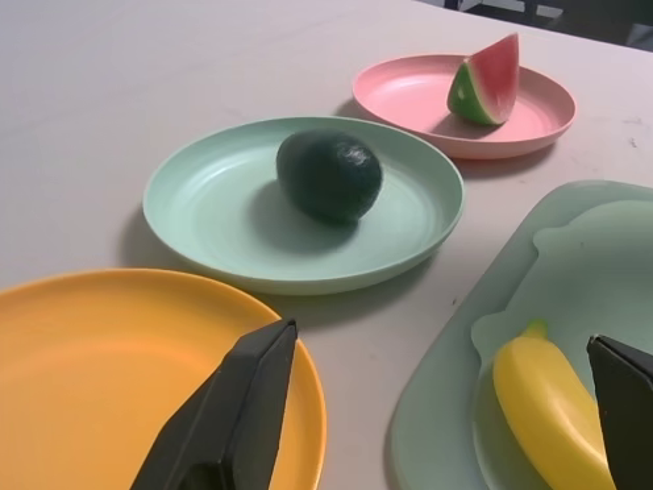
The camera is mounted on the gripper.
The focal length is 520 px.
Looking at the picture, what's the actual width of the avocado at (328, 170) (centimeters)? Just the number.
6.6

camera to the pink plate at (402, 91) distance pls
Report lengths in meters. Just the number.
0.484

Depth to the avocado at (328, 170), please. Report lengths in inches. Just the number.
11.6

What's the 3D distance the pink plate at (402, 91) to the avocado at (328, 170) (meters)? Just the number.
0.233

